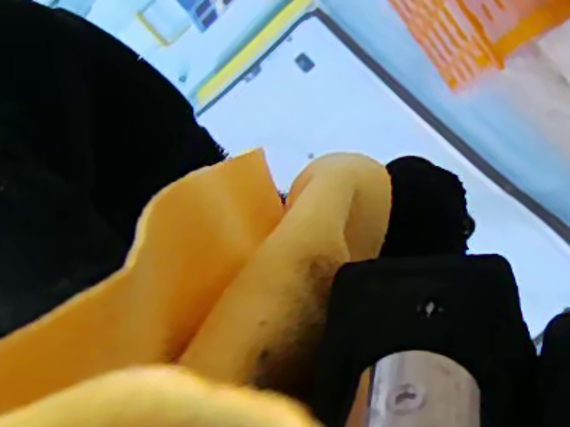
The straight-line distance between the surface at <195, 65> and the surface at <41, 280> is 81.5 cm.
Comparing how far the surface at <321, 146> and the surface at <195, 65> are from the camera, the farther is the surface at <195, 65>.
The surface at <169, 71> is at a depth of 97.2 cm.
